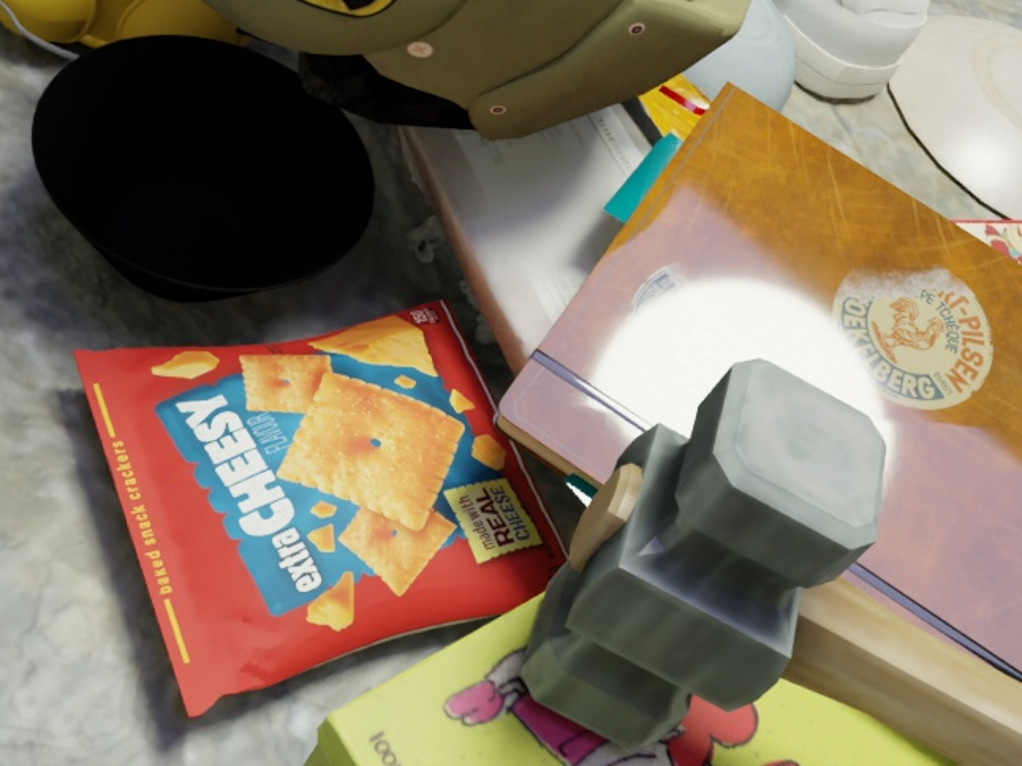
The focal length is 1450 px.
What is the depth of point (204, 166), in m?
0.518
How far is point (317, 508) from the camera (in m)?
0.475
